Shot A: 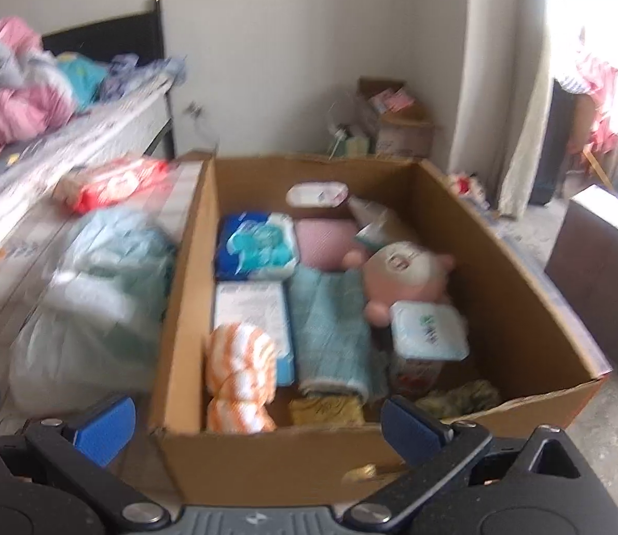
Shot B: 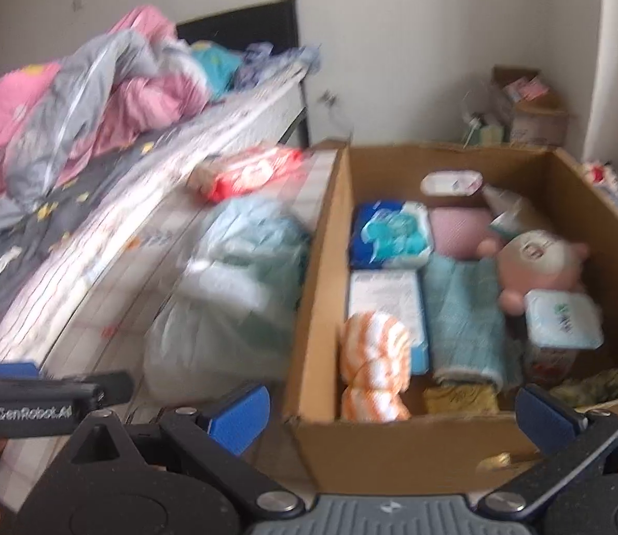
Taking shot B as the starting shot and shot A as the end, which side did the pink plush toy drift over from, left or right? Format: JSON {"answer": "right"}
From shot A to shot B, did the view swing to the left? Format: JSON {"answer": "yes"}
